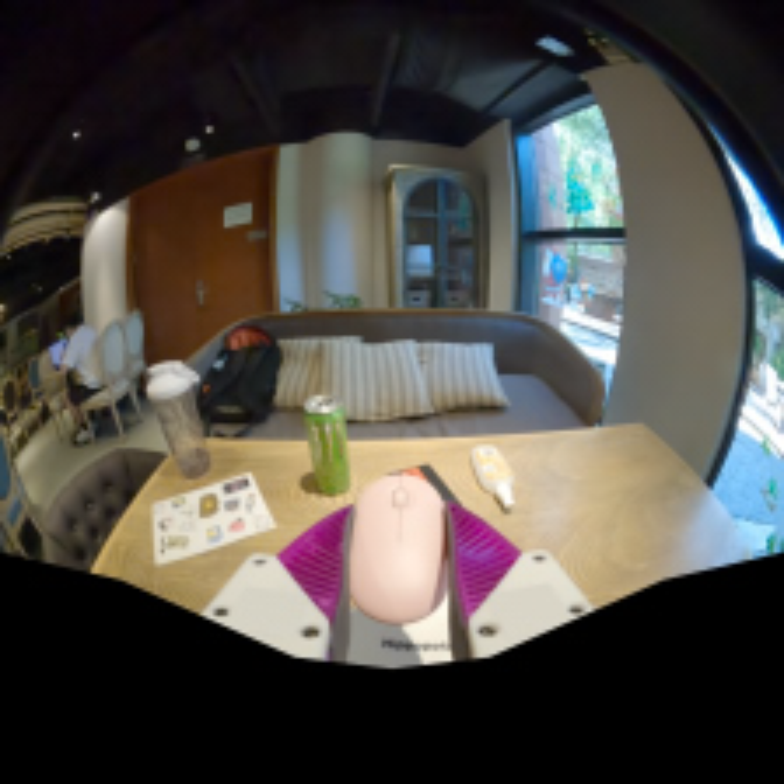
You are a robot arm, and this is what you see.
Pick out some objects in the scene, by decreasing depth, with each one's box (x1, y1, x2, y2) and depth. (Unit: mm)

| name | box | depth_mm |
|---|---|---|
| brown wooden door | [130, 147, 276, 364] | 2553 |
| glass door cabinet | [388, 168, 486, 308] | 2290 |
| gray sofa | [189, 308, 606, 441] | 1307 |
| striped pillow | [273, 336, 360, 410] | 1302 |
| striped pillow | [420, 343, 511, 413] | 1236 |
| striped pillow | [322, 340, 434, 420] | 1219 |
| black backpack | [196, 326, 280, 438] | 1184 |
| white glue bottle | [472, 444, 514, 511] | 474 |
| sticker sheet | [150, 472, 276, 564] | 413 |
| green soda can | [304, 396, 350, 497] | 407 |
| clear plastic tumbler | [147, 360, 210, 480] | 405 |

